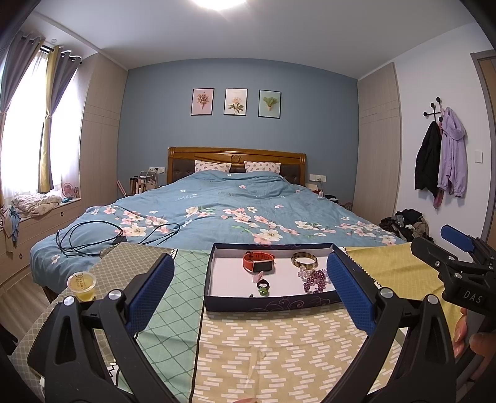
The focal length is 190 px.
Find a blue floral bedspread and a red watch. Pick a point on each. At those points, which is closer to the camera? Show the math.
Blue floral bedspread: at (214, 206), depth ≈ 101.1 cm
Red watch: at (255, 262), depth ≈ 36.3 cm
Compare the depths: 36.3 < 101.1
Closer to the camera: red watch
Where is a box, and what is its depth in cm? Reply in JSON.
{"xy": [229, 286], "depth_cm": 31.8}
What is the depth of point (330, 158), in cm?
252.5
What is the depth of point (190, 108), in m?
2.314
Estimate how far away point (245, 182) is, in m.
2.035
